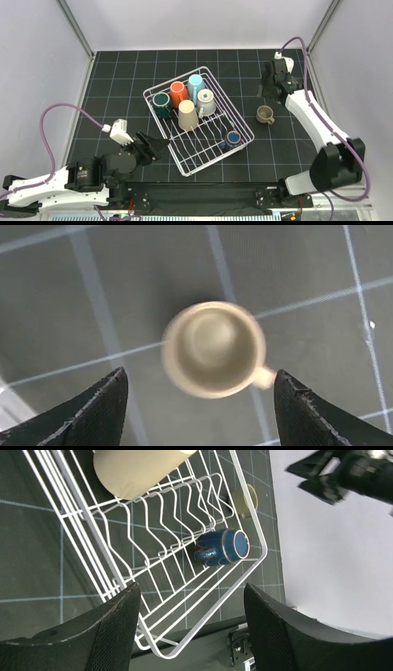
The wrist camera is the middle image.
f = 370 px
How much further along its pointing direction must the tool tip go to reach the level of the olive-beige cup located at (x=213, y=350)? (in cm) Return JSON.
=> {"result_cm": 10.1}
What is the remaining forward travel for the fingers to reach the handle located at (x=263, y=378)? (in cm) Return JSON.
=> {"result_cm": 6.2}
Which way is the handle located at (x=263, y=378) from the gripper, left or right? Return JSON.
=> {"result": "right"}
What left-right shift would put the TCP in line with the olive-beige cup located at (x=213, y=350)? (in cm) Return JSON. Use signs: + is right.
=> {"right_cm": 0.8}
